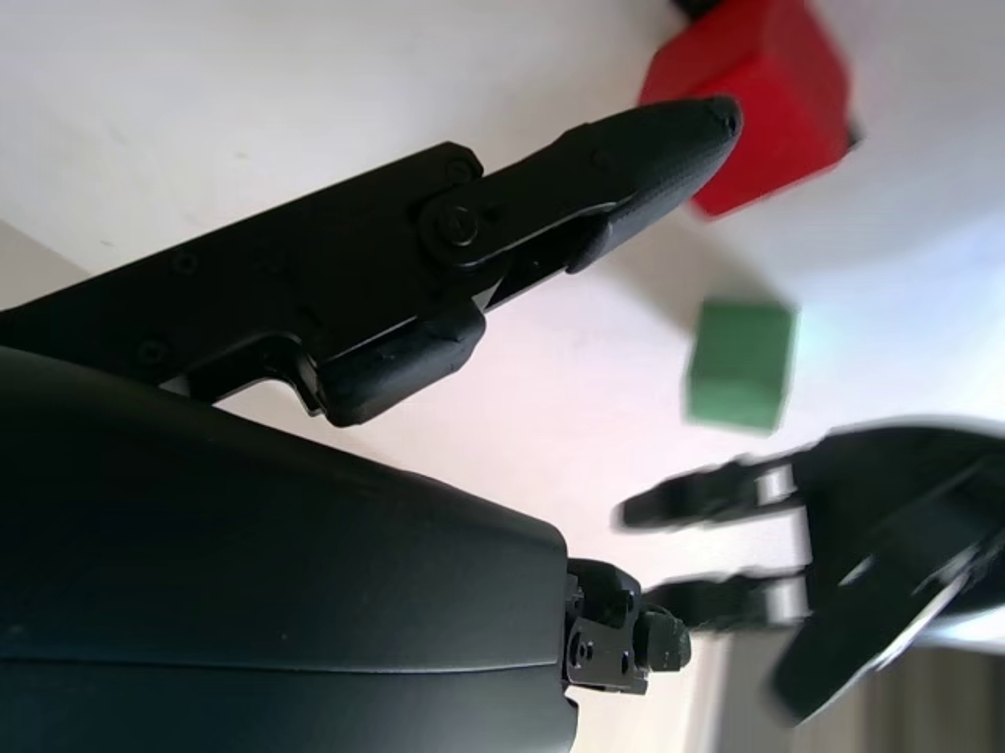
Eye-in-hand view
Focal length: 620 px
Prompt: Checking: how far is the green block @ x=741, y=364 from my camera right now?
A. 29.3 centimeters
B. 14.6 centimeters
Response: A.

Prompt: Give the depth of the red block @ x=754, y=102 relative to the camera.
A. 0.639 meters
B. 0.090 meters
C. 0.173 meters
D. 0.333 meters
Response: C.

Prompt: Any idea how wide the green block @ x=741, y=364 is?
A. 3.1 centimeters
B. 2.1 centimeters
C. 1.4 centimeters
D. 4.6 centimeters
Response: D.

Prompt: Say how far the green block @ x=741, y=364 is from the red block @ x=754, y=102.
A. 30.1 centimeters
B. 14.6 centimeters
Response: B.

